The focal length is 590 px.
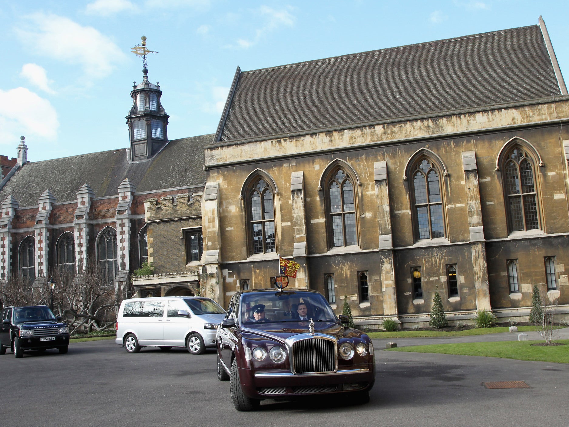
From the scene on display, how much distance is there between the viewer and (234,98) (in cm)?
3349

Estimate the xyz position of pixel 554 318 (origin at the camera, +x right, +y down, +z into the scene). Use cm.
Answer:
(1113, 432, 2441)

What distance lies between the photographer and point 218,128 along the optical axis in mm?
31186

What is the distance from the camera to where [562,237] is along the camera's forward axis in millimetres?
25208

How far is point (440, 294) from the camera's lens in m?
26.3

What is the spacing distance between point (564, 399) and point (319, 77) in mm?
26831

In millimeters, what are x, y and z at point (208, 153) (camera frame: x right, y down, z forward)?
(-3868, -3050, 30234)

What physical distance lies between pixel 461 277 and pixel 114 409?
65.0 feet

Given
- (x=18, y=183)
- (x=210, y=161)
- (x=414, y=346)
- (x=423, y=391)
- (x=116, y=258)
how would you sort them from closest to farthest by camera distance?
(x=423, y=391) → (x=414, y=346) → (x=210, y=161) → (x=116, y=258) → (x=18, y=183)

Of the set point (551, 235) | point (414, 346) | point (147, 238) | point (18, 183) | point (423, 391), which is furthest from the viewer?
point (18, 183)

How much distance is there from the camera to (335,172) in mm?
28595

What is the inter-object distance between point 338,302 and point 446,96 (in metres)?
11.1

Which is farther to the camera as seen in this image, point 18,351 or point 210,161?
point 210,161

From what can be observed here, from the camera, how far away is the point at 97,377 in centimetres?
1332

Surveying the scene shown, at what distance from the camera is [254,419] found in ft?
25.9

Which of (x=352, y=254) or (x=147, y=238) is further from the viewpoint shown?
(x=147, y=238)

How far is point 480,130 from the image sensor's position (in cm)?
2638

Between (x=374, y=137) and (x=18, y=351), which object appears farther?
(x=374, y=137)

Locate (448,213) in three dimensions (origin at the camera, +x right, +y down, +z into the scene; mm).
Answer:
(7333, 0, 26591)

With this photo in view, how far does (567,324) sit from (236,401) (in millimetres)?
20336

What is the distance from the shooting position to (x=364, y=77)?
105 feet

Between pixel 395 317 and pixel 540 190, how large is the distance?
27.5 feet

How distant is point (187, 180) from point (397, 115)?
19160 millimetres
